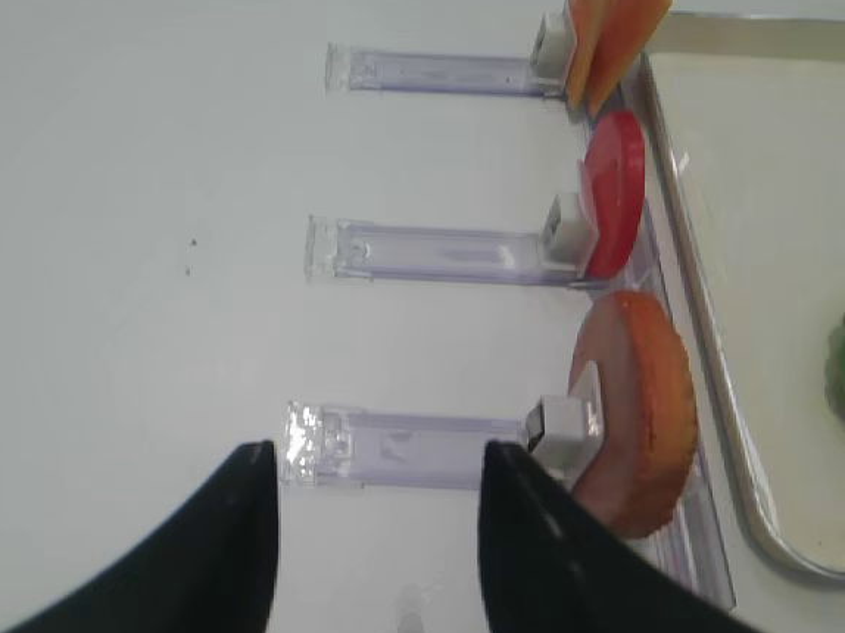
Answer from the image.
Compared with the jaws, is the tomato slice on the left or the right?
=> Right.
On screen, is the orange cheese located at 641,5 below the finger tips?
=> No.
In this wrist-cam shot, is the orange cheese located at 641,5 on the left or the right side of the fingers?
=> Right.
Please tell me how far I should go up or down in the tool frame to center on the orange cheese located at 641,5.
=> Up 7.7 centimetres.
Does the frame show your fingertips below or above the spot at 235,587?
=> Above.
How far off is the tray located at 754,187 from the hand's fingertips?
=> Approximately 38.7 centimetres.
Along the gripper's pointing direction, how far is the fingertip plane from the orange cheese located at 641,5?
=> Approximately 30.7 centimetres.
